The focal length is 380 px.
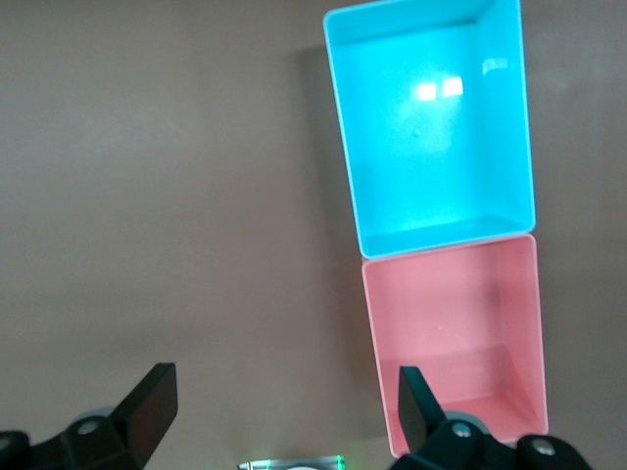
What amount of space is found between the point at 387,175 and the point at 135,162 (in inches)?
15.75

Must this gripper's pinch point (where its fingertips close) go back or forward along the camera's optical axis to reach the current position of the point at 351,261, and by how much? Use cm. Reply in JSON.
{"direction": "forward", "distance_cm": 46.1}

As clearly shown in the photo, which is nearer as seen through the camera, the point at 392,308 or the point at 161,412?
the point at 161,412

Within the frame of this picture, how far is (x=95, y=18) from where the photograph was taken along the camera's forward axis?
1.841ft

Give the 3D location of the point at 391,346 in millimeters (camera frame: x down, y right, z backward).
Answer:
(189, 130, -651)

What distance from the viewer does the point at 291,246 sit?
2.036 ft

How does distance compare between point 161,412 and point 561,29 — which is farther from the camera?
point 561,29

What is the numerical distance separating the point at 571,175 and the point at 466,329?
29.9 centimetres

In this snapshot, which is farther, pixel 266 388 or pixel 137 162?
pixel 266 388

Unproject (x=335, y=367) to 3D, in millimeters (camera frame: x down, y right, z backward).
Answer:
(228, 34, -658)

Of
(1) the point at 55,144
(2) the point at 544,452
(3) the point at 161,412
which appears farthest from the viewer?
(1) the point at 55,144

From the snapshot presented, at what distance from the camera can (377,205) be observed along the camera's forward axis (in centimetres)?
61.0

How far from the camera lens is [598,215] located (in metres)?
0.61

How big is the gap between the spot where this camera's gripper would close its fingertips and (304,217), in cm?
45.8

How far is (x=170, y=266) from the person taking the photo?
628 mm

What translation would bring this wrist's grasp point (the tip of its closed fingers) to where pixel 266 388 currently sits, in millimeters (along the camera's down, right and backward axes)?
(207, -75, -502)

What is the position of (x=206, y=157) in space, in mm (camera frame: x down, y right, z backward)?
(-125, -173, -596)

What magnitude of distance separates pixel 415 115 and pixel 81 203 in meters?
0.55

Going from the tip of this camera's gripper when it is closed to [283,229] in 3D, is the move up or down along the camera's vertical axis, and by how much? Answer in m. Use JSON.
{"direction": "up", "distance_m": 0.071}

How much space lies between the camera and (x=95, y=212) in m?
0.61

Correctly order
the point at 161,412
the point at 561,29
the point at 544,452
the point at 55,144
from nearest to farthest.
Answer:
the point at 544,452, the point at 161,412, the point at 561,29, the point at 55,144

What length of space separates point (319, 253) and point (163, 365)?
0.48 m

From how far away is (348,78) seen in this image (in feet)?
1.89

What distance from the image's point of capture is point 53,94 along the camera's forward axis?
0.58 m

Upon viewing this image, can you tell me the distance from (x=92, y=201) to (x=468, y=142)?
60.8 cm

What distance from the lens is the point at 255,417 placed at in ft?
2.22

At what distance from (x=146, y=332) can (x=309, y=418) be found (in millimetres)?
324
